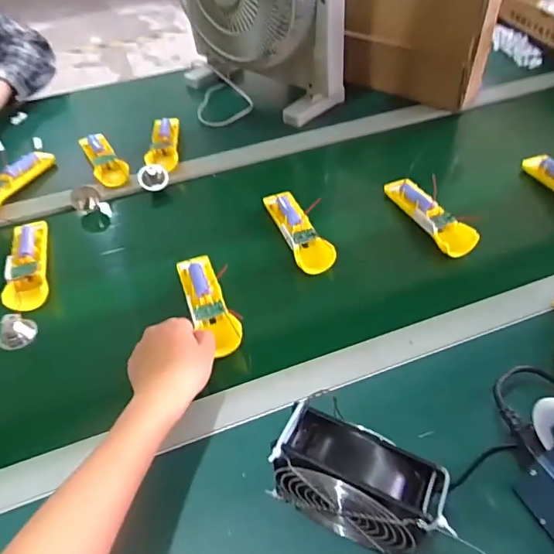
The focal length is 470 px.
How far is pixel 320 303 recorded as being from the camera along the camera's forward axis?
0.822 m

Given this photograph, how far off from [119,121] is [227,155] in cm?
29.1

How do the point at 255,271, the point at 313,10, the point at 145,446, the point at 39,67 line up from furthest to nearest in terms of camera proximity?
the point at 39,67
the point at 255,271
the point at 313,10
the point at 145,446

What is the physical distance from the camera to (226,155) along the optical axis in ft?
2.573

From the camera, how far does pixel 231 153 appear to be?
78.5cm

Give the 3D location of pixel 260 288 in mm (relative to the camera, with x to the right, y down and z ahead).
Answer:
(-30, 21, 862)

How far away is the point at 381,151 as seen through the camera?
97.2 cm

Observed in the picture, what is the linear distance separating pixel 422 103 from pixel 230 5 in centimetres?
38.0

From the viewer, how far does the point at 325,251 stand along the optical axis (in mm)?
620

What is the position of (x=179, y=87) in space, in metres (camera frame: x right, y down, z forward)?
(-0.207, -0.403, 1.002)

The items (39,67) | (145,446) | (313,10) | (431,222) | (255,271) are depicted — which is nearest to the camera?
(145,446)

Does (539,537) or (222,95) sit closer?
(539,537)

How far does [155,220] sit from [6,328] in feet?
0.966

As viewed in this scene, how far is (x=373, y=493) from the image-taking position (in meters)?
0.323

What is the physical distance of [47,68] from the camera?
96.8 cm

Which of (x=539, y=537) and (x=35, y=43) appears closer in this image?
(x=539, y=537)

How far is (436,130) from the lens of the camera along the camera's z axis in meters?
0.906

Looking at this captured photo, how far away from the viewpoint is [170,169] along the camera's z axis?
761 millimetres

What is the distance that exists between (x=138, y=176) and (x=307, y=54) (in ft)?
1.218

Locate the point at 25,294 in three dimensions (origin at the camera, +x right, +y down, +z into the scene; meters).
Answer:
(-0.321, 0.022, 0.600)

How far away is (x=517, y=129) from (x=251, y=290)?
0.694 metres

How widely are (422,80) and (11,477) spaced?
2.784ft
